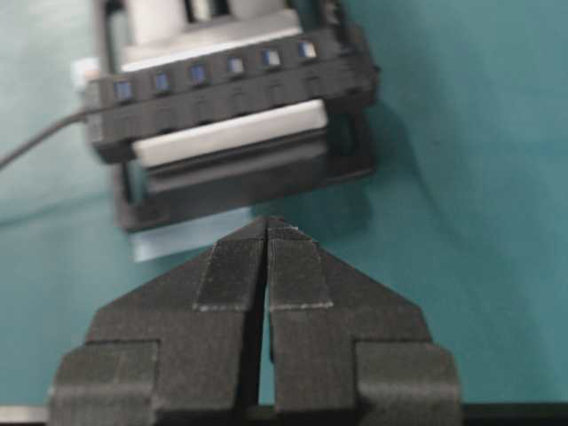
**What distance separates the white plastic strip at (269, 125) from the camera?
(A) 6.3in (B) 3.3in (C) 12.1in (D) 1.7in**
C

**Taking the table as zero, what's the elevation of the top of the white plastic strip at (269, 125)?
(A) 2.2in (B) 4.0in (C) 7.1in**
A

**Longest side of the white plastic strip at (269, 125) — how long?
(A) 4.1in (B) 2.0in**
A

